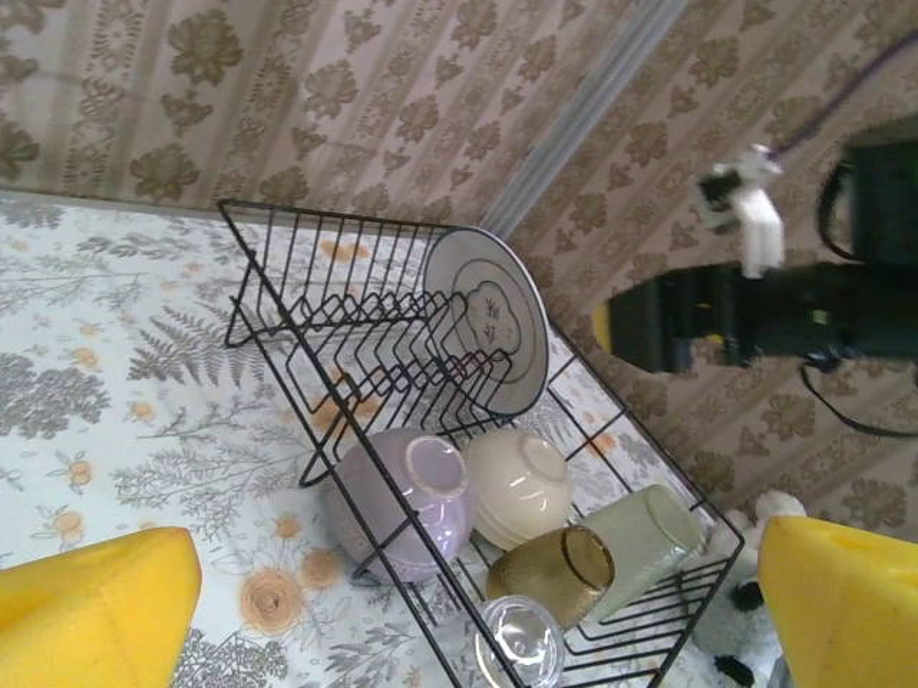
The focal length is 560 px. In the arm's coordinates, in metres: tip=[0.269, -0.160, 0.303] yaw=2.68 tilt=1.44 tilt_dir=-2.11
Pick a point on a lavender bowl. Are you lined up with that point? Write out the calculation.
Lavender bowl: at (425, 465)
Going straight down, the gripper lands: below the picture
Offset right in the picture ~ 0.085 m
Offset up in the picture ~ 0.218 m
Picture right, in the arm's axes = (cos(yaw), sin(yaw)) = (cos(2.68), sin(2.68)) = (-0.895, 0.445)
Picture up, in the arm's axes = (-sin(yaw), cos(yaw)) = (-0.445, -0.895)
Move = offset right * picture right + offset up * picture up = 0.085 * (-0.895, 0.445) + 0.218 * (-0.445, -0.895) = (-0.173, -0.157) m
Goal = tip + move = (0.269, -0.160) + (-0.173, -0.157) = (0.096, -0.317) m
Length of the move = sqrt((-0.173)**2 + (-0.157)**2) = 0.234 m
Lined up (within 0.02 m)? 0.234 >= 0.02, so no
